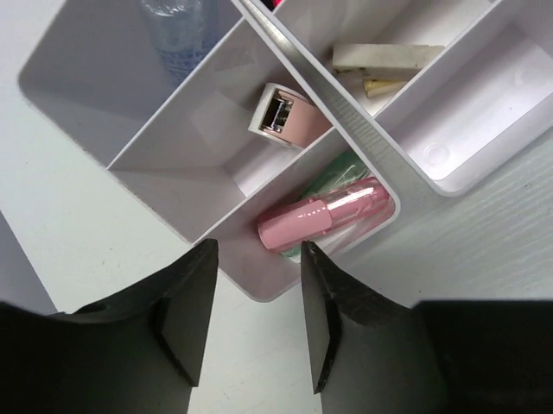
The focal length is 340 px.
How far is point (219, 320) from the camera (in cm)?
28.5
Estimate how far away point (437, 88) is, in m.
0.199
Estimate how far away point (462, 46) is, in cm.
13.8
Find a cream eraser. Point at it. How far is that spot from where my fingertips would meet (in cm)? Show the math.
Where the fingertips would meet: pixel (257, 248), depth ~ 14.9 cm
Cream eraser: pixel (392, 62), depth ~ 16.8 cm
Forward = object depth - fingertip depth = 16.8 - 14.9 = 1.9 cm
Right of the fingertips ~ 6.7 cm
Down from the fingertips ~ -9.0 cm
Total distance = sqrt(forward**2 + right**2 + down**2) = sqrt(1.9**2 + 6.7**2 + (-9.0)**2) = 11.4 cm
